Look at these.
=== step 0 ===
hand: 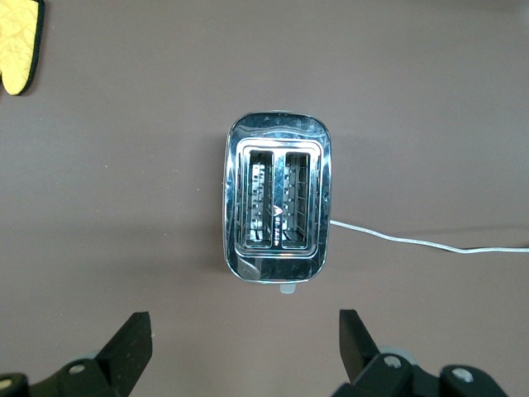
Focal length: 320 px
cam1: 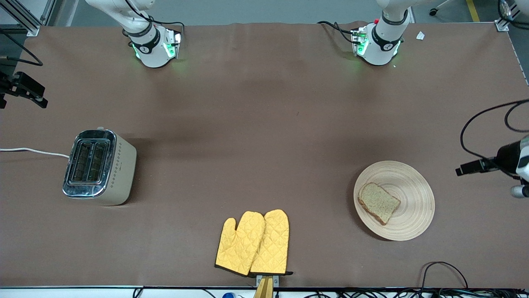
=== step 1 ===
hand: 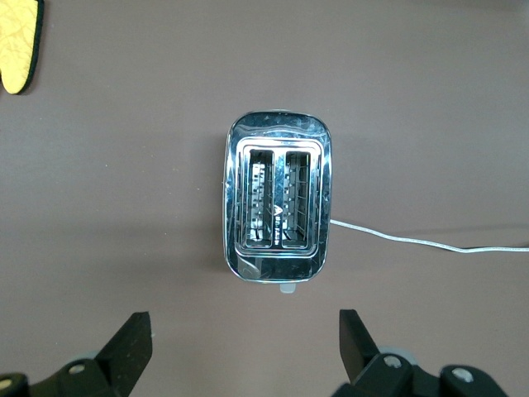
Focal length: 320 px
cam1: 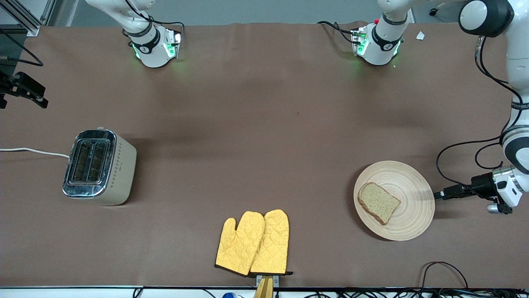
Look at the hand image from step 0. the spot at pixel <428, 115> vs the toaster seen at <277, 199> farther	The spot at pixel <428, 115>.
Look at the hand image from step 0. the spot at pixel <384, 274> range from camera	0.663 metres.
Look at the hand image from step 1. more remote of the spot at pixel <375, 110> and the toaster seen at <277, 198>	The spot at pixel <375, 110>.
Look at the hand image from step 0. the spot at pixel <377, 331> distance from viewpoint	0.671 metres.
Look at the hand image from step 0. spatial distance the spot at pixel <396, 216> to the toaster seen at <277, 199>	0.325 metres.
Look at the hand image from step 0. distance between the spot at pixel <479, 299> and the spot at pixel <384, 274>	0.218 metres.
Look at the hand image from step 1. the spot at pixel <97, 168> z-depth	0.612 metres.
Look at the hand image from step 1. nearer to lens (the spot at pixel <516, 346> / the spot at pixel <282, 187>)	The spot at pixel <282, 187>.
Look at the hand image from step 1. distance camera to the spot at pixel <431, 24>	0.630 metres.
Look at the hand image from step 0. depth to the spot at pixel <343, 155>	0.641 metres.
